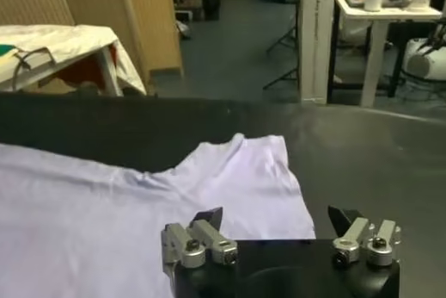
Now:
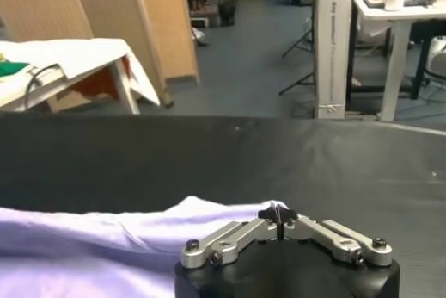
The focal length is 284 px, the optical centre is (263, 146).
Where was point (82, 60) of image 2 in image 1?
[69, 46]
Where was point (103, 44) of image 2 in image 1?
[89, 30]
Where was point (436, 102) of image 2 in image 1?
[411, 101]
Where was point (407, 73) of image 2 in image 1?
[385, 72]
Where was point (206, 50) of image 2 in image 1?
[190, 43]
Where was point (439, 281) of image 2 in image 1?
[399, 227]
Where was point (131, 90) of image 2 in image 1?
[117, 78]
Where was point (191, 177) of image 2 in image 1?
[188, 151]
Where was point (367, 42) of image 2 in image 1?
[348, 41]
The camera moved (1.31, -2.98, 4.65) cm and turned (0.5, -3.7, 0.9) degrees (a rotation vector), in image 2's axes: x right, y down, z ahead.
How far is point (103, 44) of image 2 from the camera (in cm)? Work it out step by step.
In image 1: (89, 30)
Lens distortion: small
Corrected for the turn = (89, 30) rotated by (-0.5, 3.7, -0.9) degrees = (112, 40)
Shift in x = 112 - 103 = 9 px, too small to triangulate
Depth by eye ≈ 104.8 cm
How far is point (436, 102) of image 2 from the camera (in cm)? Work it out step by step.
In image 1: (411, 101)
Lens distortion: small
Corrected for the turn = (411, 101) rotated by (-0.5, 3.7, -0.9) degrees = (434, 99)
Shift in y = 99 - 102 = -3 px, too small to triangulate
Depth by eye ≈ 210.0 cm
